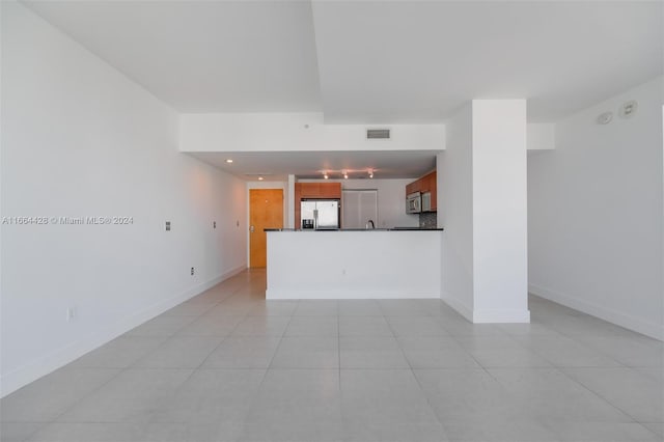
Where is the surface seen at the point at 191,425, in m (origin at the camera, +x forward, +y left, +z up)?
(1.69, 0.81, -1.18)

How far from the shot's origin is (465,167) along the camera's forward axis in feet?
11.9

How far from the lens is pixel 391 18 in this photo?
2.03 metres

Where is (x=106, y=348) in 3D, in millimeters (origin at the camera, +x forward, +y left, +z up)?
(2738, 2112, -1190)

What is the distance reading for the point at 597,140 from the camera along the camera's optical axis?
3619mm

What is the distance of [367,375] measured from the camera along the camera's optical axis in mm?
2229

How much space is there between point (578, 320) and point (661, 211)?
1447 mm

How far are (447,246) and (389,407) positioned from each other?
2.84 m

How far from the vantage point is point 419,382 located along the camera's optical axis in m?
2.13

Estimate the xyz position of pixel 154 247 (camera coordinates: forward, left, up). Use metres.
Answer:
(3.68, 2.24, -0.33)

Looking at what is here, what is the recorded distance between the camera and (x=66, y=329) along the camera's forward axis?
246 cm

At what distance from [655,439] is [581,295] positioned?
2.77 metres

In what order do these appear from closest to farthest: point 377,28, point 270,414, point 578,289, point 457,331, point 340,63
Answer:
point 270,414
point 377,28
point 340,63
point 457,331
point 578,289

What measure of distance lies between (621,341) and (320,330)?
2.97 metres

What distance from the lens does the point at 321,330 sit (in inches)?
126

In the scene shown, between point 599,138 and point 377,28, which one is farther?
point 599,138

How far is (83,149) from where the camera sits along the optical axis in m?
2.66

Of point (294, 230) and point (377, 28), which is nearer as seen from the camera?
point (377, 28)

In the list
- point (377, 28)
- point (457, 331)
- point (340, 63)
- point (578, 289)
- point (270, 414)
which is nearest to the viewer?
point (270, 414)

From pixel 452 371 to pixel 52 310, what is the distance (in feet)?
10.5

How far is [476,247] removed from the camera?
3.43m

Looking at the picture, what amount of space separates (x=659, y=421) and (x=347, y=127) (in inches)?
158
